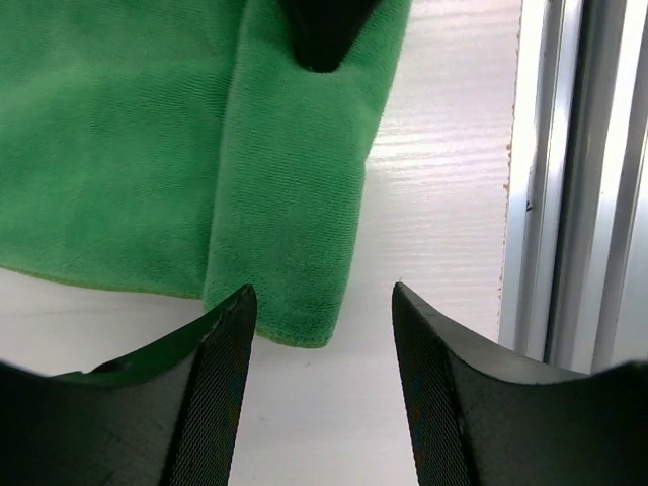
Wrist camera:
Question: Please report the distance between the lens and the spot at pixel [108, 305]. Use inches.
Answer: 7.9

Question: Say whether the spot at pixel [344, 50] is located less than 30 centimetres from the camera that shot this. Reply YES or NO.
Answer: YES

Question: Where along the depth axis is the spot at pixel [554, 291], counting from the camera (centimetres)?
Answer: 22.1

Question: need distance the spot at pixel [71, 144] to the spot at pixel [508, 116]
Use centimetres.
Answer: 19.3

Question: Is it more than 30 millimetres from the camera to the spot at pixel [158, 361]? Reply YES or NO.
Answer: YES

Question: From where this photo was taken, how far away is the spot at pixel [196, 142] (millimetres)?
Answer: 167

